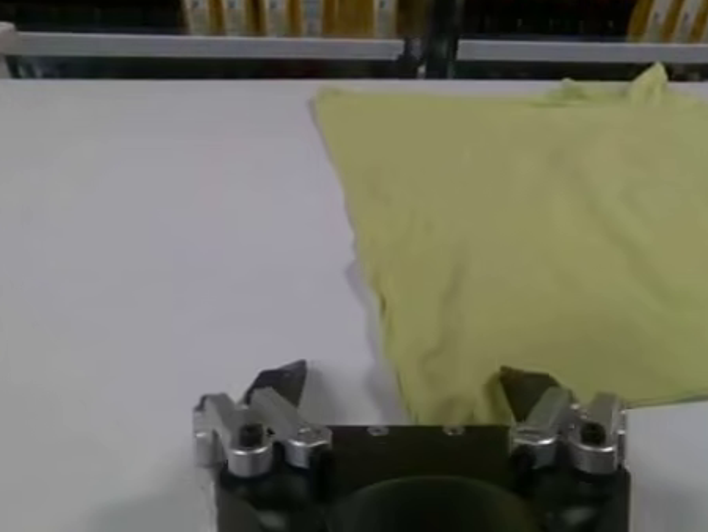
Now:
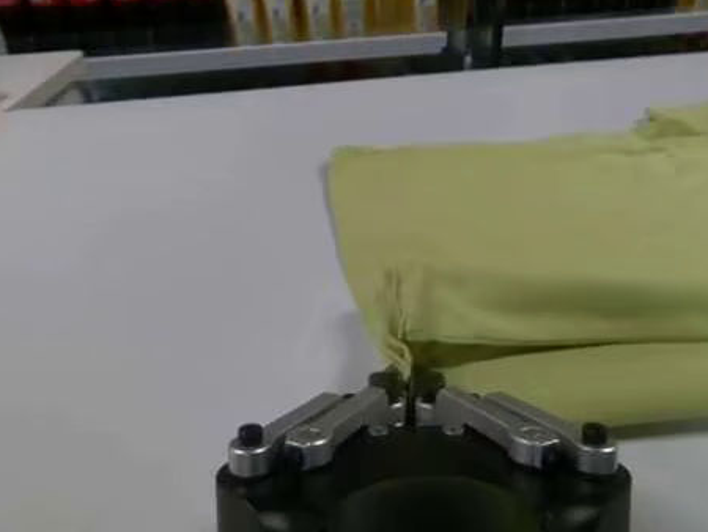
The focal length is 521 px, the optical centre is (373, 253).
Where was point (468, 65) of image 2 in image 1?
[421, 75]
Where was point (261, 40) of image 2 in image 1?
[215, 30]
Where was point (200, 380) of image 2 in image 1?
[54, 384]
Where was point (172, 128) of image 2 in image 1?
[90, 112]
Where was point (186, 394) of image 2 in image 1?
[34, 399]
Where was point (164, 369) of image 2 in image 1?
[16, 370]
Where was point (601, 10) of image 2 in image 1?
[556, 32]
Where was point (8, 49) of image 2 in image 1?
out of view
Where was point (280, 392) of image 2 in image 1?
[138, 402]
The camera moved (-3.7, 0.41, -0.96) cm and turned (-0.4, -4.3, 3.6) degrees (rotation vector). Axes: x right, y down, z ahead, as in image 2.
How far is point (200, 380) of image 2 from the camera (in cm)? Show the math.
Same point in image 1: (54, 384)
Lens distortion: small
Without the rotation = (54, 384) rotated by (0.4, 4.3, -3.6) degrees = (114, 393)
Parallax in x = 114 - 200 = -86 px
Pixels from centre = 114 - 373 = -259 px
Depth = (focal length * move right - pixels from centre * move ahead) / parallax = (521 * (-3.7) - (-259) * (-0.96)) / (-86) = (-1927.7 - 248.64) / (-86) = -2176.34 / (-86) = 25.3 cm
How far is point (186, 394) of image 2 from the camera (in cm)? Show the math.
Same point in image 1: (34, 399)
Lens distortion: small
Without the rotation = (34, 399) rotated by (0.4, 4.3, -3.6) degrees = (97, 408)
Parallax in x = 97 - 186 = -89 px
Pixels from centre = 97 - 373 = -276 px
Depth = (focal length * move right - pixels from centre * move ahead) / parallax = (521 * (-3.7) - (-276) * (-0.96)) / (-89) = (-1927.7 - 264.96) / (-89) = -2192.66 / (-89) = 24.6 cm
